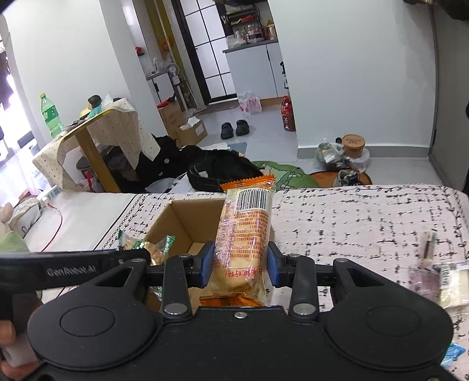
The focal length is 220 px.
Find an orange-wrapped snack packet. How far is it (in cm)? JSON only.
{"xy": [240, 259], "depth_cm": 12.0}
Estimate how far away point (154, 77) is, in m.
2.25
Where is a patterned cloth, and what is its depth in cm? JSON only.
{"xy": [121, 129], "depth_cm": 107.5}
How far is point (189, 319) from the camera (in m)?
0.05
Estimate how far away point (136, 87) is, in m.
1.40
